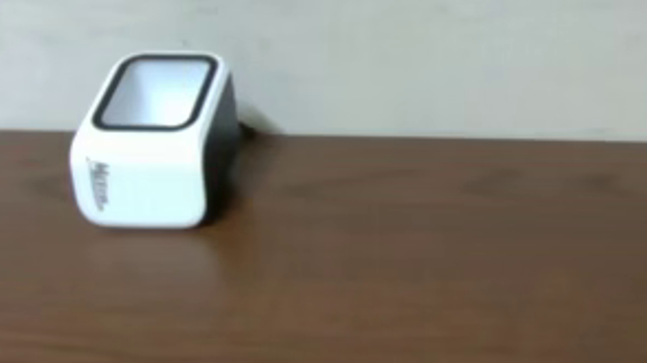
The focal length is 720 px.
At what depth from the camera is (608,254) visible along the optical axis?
1.417 feet

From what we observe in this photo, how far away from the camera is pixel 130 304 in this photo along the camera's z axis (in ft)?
1.417

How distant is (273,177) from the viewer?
0.569m

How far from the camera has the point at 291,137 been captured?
2.084 ft

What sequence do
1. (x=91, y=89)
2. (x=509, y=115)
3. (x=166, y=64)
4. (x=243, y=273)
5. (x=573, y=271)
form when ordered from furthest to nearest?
(x=91, y=89) > (x=509, y=115) > (x=166, y=64) > (x=243, y=273) > (x=573, y=271)

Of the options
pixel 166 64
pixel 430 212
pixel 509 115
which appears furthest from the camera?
pixel 509 115

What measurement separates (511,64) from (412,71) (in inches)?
3.16

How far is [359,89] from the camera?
23.72 inches

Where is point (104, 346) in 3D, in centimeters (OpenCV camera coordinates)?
(-11.3, 8.8, 39.8)

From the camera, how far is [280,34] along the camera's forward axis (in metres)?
0.596

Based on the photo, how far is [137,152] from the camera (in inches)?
18.92

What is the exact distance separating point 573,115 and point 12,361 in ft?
1.416

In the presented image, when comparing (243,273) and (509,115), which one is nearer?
(243,273)

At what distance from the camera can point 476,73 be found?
57.5cm

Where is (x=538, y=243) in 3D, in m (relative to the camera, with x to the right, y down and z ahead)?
(0.140, 0.040, 0.450)

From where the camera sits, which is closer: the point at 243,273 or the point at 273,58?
the point at 243,273

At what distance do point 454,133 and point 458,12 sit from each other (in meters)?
0.101

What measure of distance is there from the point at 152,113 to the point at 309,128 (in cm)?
15.4

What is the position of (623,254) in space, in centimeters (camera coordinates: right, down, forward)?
(19.1, 4.6, 43.0)

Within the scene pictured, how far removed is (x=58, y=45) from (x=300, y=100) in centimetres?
20.0

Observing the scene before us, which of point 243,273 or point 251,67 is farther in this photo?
point 251,67

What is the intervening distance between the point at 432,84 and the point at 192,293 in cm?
26.7

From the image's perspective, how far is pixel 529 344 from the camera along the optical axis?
0.361 meters
